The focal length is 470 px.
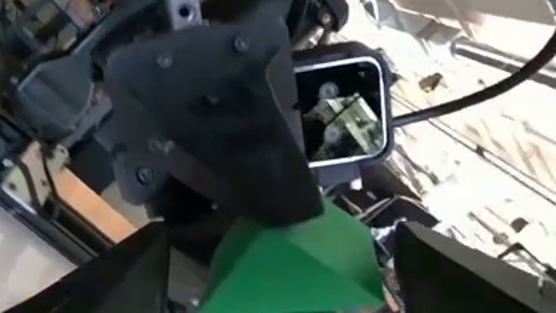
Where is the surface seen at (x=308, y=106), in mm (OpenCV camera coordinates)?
(12, -20, 195)

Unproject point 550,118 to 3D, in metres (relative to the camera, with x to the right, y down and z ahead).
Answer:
(2.216, -0.306, 4.019)

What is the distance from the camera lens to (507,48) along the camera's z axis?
169.63 inches

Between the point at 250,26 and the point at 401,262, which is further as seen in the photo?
the point at 250,26

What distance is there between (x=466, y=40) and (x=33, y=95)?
464.8 cm

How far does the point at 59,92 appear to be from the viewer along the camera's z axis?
0.46 meters

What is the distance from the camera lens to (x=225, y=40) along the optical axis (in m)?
0.14

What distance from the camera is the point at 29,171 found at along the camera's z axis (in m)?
0.52

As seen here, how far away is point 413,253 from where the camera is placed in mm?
97

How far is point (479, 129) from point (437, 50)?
0.89 metres

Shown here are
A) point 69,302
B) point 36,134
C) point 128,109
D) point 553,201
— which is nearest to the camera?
point 69,302

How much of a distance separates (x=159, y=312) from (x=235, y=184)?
0.03m

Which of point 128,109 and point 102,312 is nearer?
point 102,312

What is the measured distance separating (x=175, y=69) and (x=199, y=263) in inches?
2.17

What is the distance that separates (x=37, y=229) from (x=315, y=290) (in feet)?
1.73

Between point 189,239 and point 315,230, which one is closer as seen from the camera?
point 315,230

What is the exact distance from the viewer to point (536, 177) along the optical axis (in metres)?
4.47

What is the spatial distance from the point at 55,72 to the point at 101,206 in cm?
28.8

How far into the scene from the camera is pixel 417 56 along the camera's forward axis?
196.14 inches

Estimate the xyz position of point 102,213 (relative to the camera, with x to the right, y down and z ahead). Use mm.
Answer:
(-267, 86, 679)

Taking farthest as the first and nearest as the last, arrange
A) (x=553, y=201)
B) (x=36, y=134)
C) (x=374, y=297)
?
(x=553, y=201)
(x=36, y=134)
(x=374, y=297)

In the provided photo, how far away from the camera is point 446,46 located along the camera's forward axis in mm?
4664

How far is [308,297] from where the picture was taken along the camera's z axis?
0.10m
